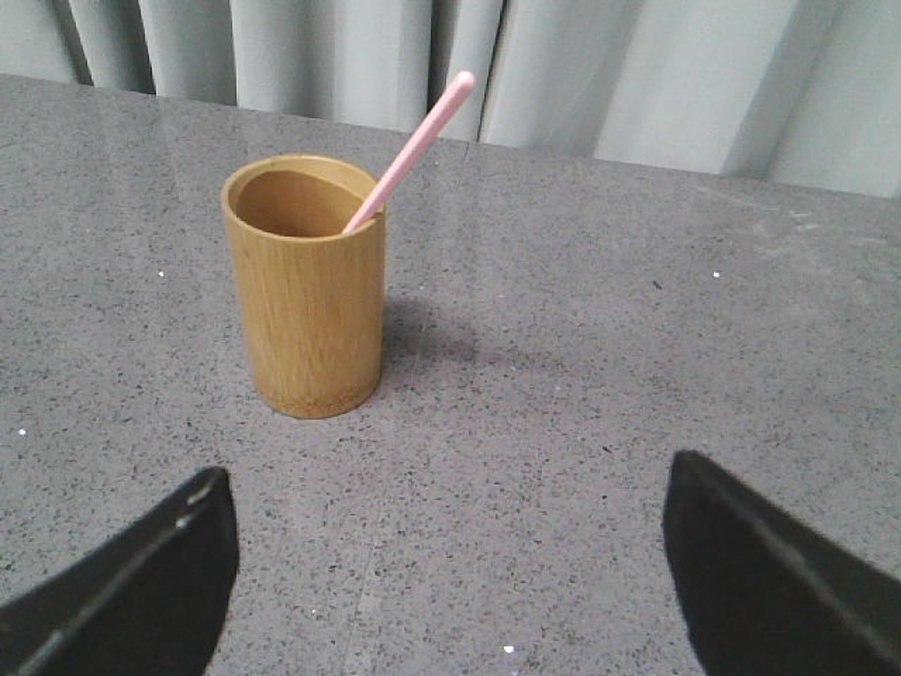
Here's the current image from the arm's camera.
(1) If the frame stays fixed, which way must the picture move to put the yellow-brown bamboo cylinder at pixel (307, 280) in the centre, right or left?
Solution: right
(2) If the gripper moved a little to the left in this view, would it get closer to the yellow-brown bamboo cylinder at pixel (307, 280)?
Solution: yes
